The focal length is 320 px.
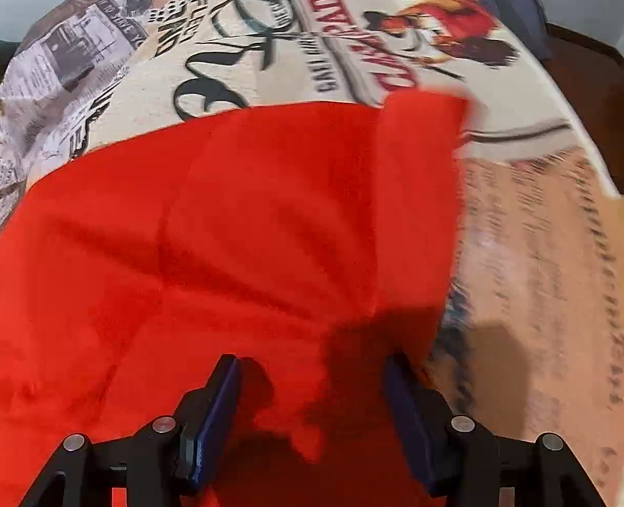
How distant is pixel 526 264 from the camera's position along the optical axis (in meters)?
0.135

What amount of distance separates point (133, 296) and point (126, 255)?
0.021 meters

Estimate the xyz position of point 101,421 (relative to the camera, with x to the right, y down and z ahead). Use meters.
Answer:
(-0.097, 0.074, 0.106)

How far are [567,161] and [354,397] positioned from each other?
199 mm

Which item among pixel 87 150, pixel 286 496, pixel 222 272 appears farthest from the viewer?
pixel 87 150

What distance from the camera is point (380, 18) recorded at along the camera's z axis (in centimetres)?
25.8

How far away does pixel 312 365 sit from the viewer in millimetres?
115

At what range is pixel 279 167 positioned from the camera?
0.136 meters

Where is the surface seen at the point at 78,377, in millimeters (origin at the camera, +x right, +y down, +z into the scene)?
(-113, 56, 114)

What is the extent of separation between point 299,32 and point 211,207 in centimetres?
23.2

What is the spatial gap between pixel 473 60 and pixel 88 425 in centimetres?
37.7

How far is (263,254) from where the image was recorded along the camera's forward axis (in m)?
0.126

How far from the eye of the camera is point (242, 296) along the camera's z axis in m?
0.126

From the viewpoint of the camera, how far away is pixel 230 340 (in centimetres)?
12.1

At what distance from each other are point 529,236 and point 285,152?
0.130m

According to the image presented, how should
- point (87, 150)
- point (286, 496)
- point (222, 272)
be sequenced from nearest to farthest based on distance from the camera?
1. point (286, 496)
2. point (222, 272)
3. point (87, 150)

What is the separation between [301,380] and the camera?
11.3cm

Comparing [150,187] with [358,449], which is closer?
[358,449]

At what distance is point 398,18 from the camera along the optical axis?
256 millimetres

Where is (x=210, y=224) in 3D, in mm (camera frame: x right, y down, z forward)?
(-43, -13, 132)

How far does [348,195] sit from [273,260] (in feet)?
0.133

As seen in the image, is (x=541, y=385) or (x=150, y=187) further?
(x=150, y=187)
